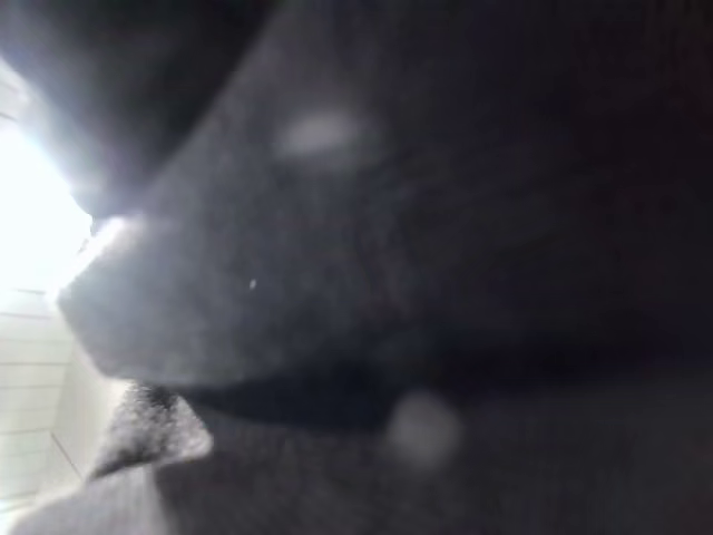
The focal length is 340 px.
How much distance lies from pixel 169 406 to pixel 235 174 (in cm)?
5.3

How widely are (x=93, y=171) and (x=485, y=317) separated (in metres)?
0.094

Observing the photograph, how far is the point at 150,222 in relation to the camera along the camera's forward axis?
2.98 inches

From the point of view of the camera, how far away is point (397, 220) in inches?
2.51

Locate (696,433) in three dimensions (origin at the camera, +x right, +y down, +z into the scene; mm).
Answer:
(48, 21, 45)

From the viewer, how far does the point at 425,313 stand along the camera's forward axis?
64mm

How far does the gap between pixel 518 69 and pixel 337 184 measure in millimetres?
34

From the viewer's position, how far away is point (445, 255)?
6.4 centimetres

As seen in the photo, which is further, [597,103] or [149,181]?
[149,181]

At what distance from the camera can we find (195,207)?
0.072 metres

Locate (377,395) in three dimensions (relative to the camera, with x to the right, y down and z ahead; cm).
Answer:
(0.6, 2.0, 6.0)

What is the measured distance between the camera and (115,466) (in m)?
0.070

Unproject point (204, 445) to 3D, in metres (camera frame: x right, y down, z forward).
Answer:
(-0.024, 0.029, 0.059)

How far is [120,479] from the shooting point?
0.064 meters

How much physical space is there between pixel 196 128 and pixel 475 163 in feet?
0.183

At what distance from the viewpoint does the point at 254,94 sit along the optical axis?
63 millimetres

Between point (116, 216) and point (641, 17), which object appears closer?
point (641, 17)

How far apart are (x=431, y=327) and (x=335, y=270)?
0.83 inches

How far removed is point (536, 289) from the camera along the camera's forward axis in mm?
58

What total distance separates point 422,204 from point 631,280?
0.116 ft
